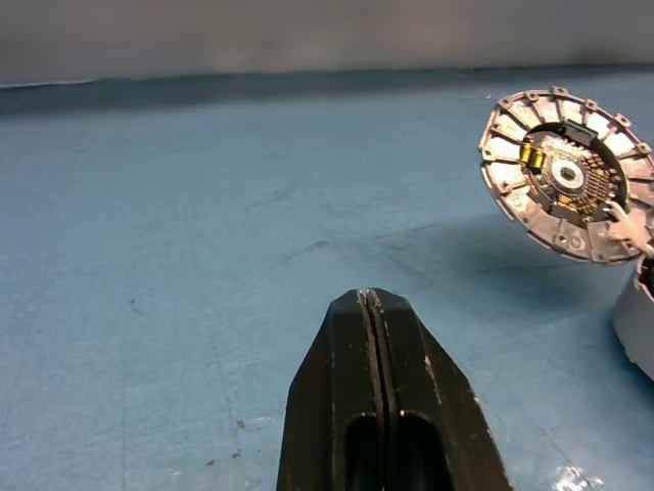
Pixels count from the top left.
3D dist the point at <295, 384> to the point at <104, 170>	23.3 cm.
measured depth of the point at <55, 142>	27.7 cm.
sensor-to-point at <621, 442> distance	13.5 cm.
